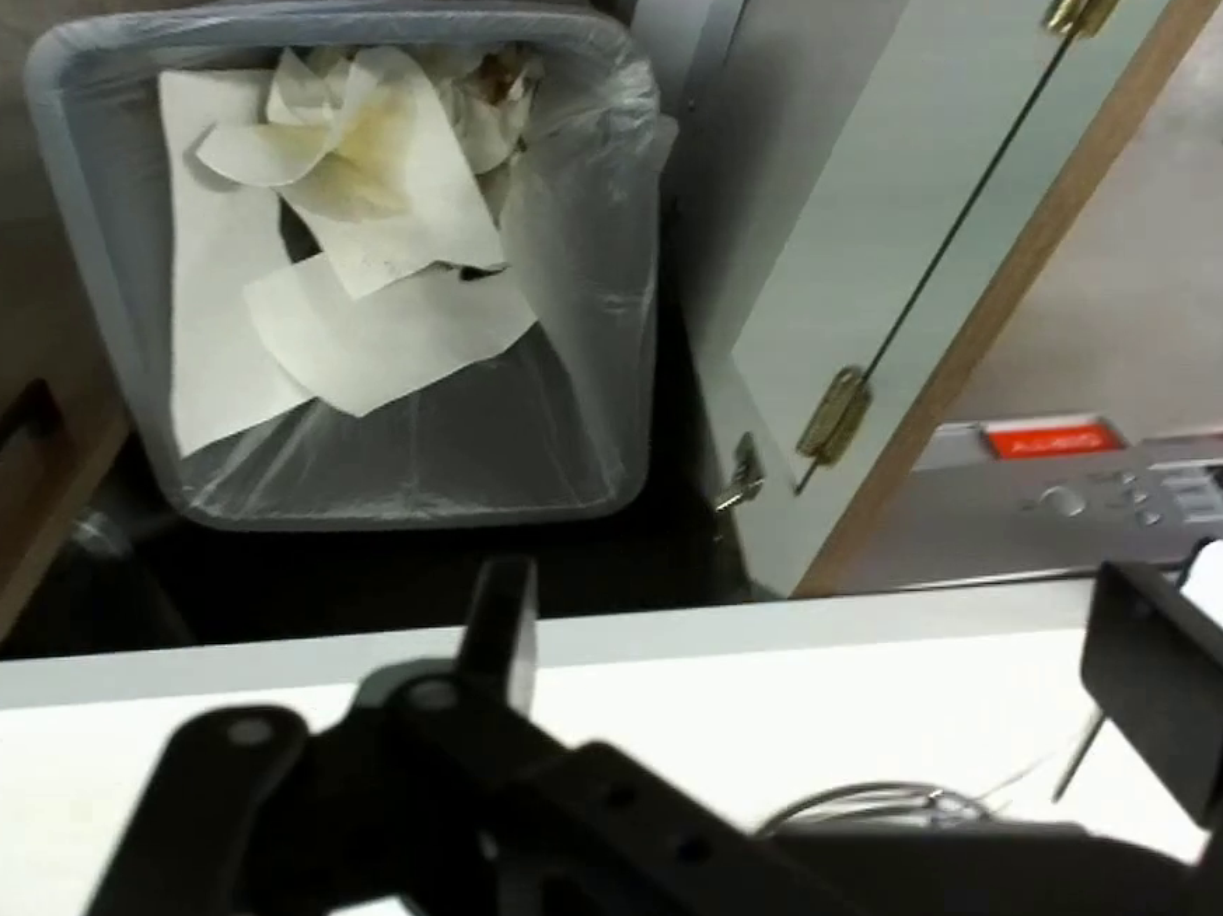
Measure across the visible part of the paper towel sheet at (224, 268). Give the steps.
Actual size ≈ 26.8 cm
Edges: (200, 73), (245, 427)
Size in the image = sqrt((245 - 200)^2 + (427 - 73)^2) = 357 px
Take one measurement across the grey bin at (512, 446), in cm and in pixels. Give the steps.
Actual size ≈ 39.1 cm
Edges: (78, 269), (654, 256)
Size in the image = sqrt((654 - 78)^2 + (269 - 256)^2) = 576 px
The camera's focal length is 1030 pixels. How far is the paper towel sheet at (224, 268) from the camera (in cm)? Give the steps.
Depth = focal length * actual size / size in the image = 1030 * 26.8 / 357 = 77.3 cm
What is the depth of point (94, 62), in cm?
62.6
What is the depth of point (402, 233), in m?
0.890
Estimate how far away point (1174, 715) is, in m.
0.135
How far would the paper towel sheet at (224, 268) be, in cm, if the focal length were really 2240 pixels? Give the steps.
Depth = focal length * actual size / size in the image = 2240 * 26.8 / 357 = 168.2 cm
